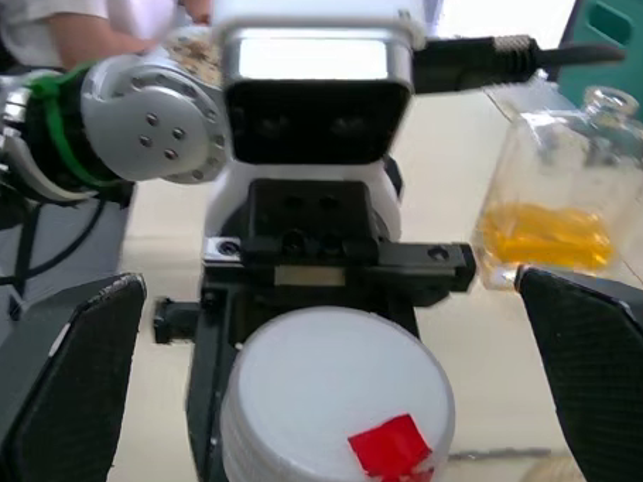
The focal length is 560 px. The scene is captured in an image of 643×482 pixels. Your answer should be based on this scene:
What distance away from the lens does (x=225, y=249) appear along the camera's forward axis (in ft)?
0.467

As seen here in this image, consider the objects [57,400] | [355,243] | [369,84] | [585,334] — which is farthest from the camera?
[355,243]

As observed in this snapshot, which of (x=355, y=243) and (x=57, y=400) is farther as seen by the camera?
(x=355, y=243)

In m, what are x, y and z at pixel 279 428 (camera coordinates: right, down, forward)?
(-0.006, 0.027, 0.078)

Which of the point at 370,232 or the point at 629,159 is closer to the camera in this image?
the point at 370,232

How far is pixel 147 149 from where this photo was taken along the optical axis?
24.0 cm

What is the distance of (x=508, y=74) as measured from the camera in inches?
6.30

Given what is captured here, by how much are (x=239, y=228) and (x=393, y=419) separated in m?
0.087

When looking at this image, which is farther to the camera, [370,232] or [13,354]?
[370,232]

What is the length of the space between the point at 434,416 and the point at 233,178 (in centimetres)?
9.5

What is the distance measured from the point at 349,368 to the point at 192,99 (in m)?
0.168

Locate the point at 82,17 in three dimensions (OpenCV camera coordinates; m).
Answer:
(-0.372, -0.348, 0.835)

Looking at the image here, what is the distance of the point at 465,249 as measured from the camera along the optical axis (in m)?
0.153

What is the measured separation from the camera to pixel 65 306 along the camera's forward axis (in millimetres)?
76

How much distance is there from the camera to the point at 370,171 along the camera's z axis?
153 millimetres

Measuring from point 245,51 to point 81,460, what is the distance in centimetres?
7.5

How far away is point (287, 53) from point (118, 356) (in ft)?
0.208

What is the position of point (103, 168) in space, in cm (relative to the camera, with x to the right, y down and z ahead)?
(-10.4, -3.4, 25.8)

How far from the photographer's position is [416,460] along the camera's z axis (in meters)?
0.078

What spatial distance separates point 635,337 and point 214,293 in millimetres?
96

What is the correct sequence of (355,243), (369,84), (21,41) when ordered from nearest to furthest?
(369,84) < (355,243) < (21,41)

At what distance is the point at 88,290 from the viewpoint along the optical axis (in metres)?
0.083

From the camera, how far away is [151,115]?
229 mm
